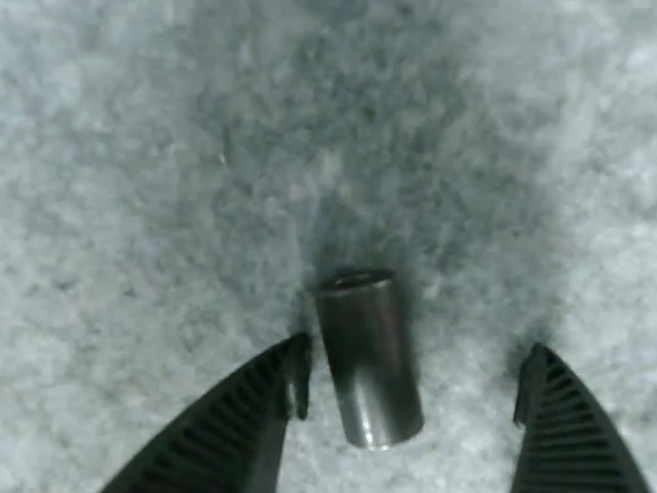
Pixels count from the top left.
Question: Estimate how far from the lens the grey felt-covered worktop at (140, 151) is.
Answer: 0.112 m

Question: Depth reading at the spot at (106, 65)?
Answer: 0.109 m

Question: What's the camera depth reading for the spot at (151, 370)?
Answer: 0.119 m

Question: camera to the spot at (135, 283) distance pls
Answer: 0.116 m

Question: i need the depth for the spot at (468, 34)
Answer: 0.109 m

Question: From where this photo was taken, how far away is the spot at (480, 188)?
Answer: 0.113 m

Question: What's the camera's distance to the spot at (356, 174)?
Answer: 0.113 m

